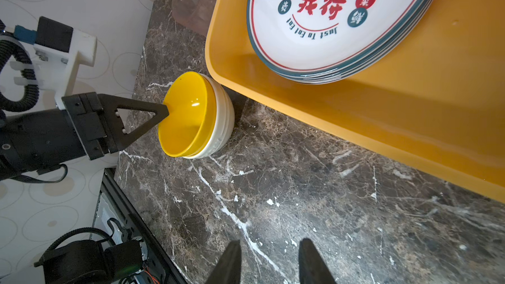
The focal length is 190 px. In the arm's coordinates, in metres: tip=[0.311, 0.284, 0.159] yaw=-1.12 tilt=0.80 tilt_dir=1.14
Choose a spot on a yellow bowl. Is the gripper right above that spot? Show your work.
Yellow bowl: pixel (184, 131)
Where the gripper would land: (338, 201)
Error right in the image ≈ -0.216 m
Error up in the image ≈ 0.090 m
Image right, in the arm's axes = (cos(yaw), sin(yaw)) = (cos(-1.12), sin(-1.12)) = (0.436, -0.900)
Image up, in the arm's axes = (-sin(yaw), cos(yaw)) = (0.900, 0.436)
Move = error right × image right + error up × image up = -0.216 × (0.436, -0.900) + 0.090 × (0.900, 0.436) = (-0.013, 0.234) m
New position = tip + move = (0.311, 0.284) + (-0.013, 0.234) = (0.298, 0.518) m
Length of the move = √((-0.013)² + 0.234²) = 0.234 m
Lined up (within 0.02 m)? 0.234 ≥ 0.02, so no
